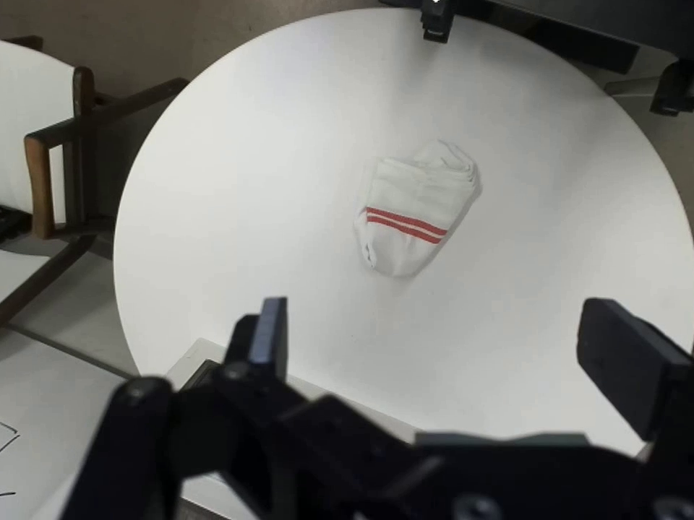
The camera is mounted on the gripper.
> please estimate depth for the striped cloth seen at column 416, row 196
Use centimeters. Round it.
~80cm
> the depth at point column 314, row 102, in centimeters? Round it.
~82cm
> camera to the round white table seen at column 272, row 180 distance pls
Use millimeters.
~869mm
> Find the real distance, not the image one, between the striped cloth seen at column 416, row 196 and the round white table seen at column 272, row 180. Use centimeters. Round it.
~24cm
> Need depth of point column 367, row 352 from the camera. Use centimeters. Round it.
~91cm
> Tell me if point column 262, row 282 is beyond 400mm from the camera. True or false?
true
